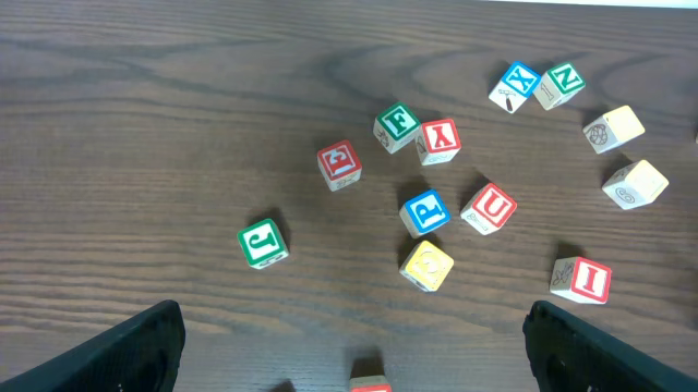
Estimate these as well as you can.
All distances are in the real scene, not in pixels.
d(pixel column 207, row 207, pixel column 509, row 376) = 29.8 centimetres
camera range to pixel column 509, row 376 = 29.2 centimetres
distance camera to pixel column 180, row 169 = 32.8 centimetres
